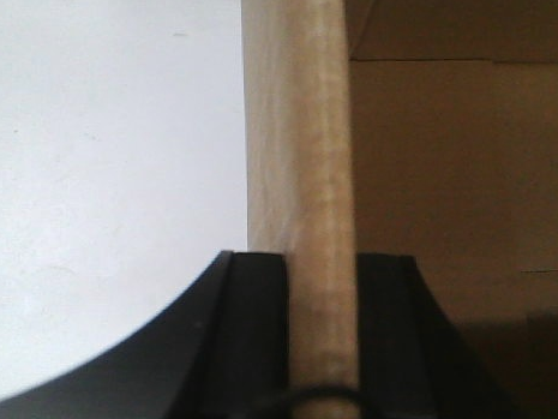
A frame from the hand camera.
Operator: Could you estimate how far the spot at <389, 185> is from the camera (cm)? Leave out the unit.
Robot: 34.8
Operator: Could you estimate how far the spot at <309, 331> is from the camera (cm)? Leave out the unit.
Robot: 8.5
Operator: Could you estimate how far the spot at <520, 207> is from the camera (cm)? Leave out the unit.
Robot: 35.2
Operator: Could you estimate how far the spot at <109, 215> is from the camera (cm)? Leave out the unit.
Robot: 52.9
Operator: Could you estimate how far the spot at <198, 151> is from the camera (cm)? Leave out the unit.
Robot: 57.6
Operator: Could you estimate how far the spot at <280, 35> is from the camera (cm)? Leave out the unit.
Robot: 12.0
